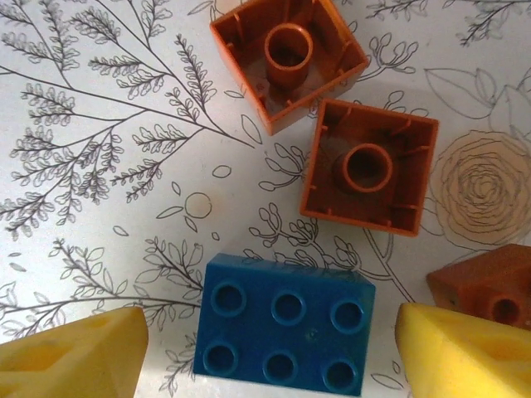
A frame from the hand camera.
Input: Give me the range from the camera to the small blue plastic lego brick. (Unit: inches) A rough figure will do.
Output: 3
